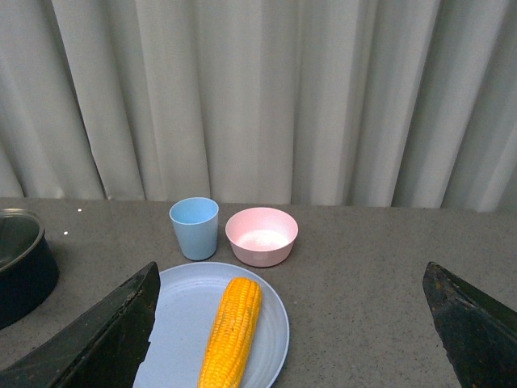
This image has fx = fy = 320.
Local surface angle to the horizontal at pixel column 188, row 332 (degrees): 1
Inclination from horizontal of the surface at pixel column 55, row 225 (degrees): 0
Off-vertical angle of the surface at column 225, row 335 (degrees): 84
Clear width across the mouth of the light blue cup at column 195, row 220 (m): 0.07
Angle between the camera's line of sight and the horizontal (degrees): 30
